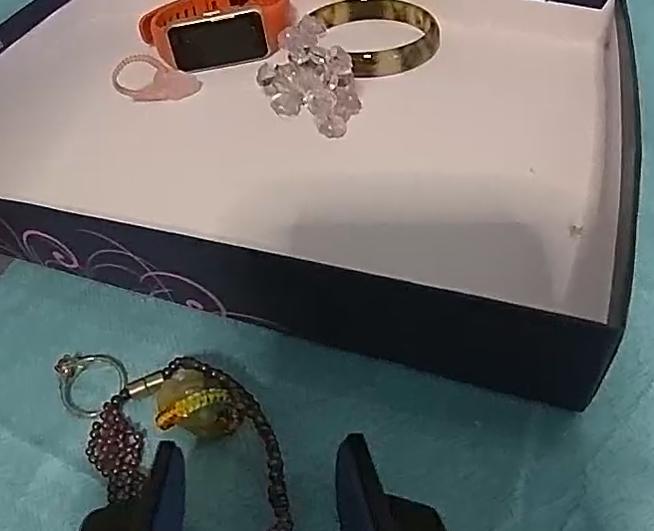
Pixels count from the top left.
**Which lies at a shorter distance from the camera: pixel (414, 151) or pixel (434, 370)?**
pixel (434, 370)

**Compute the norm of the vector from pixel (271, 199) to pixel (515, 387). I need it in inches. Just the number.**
3.8

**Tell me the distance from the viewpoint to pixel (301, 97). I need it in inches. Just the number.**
8.8

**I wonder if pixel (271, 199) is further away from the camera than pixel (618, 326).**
yes

